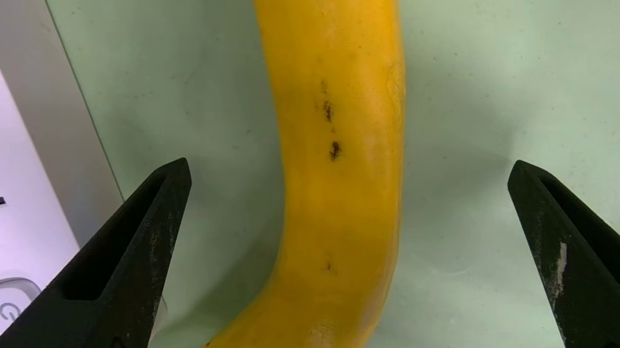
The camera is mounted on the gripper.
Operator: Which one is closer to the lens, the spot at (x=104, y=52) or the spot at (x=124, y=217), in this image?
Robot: Pretty sure it's the spot at (x=124, y=217).
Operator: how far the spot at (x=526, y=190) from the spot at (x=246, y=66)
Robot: It comes to 0.085 m.
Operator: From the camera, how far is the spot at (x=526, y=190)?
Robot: 0.105 m or so.
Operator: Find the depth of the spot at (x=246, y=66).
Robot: I'd say 0.127 m.
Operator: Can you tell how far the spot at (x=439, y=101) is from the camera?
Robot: Maybe 0.129 m.
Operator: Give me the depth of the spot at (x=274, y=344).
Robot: Around 0.114 m.
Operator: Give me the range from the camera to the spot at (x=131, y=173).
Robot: About 0.137 m.
